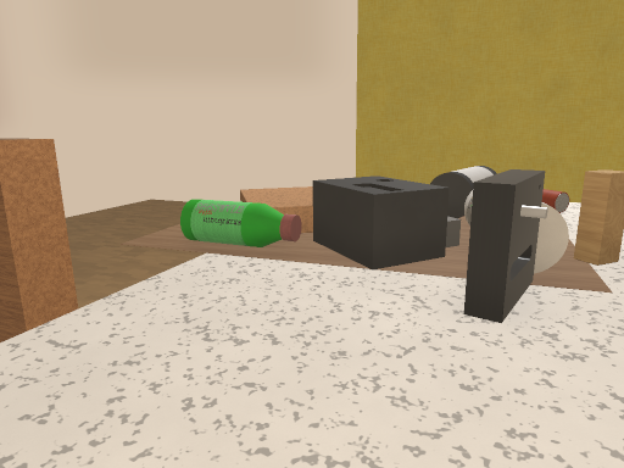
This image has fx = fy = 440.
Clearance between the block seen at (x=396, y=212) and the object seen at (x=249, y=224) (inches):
1 inch
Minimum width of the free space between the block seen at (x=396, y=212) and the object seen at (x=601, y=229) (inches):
5 inches
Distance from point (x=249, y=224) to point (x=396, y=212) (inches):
6 inches
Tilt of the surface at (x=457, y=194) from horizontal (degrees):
90 degrees
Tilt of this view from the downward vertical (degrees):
76 degrees
